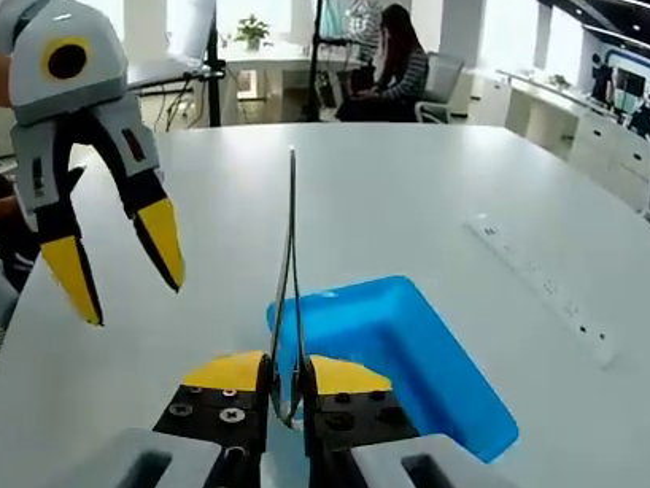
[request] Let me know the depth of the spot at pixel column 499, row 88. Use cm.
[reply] 258.7 centimetres.
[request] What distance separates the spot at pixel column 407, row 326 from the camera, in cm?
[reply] 27.3 centimetres.
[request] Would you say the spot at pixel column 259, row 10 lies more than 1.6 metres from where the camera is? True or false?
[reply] True.
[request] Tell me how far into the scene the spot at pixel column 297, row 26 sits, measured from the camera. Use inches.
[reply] 136.6 inches.
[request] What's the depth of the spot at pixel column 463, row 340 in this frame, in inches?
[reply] 11.4 inches.
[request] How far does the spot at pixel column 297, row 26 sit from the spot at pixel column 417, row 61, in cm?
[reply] 241.9 centimetres.
